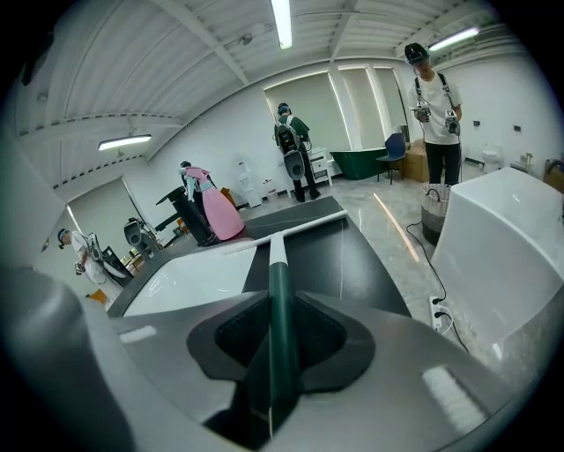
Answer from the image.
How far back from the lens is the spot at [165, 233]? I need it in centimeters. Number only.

338.6

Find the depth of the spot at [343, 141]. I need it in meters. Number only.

2.696

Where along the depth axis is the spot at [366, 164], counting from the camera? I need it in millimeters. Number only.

2231

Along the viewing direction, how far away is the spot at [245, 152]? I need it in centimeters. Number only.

288.6

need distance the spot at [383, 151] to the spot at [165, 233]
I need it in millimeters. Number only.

6050

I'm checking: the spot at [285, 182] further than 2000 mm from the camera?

yes

